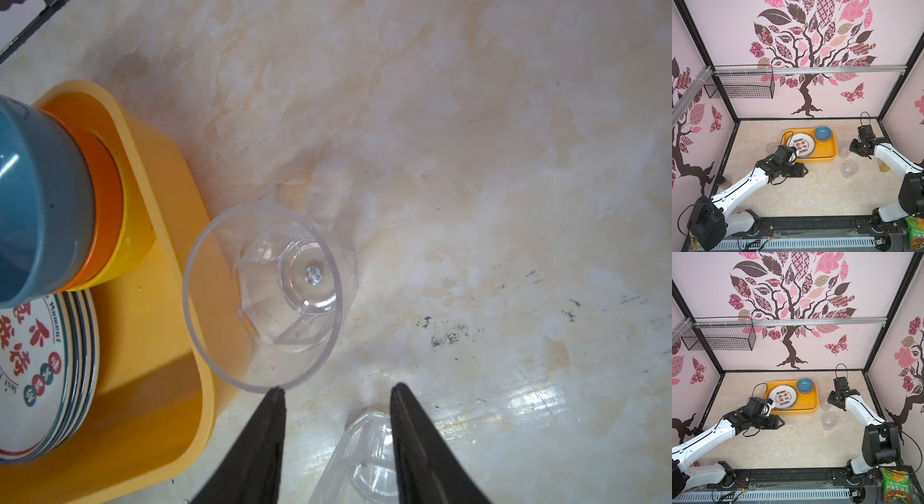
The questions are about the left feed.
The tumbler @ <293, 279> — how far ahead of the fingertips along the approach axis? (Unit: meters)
approx. 0.122 m
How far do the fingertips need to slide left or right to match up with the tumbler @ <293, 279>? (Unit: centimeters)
3.1 cm to the left
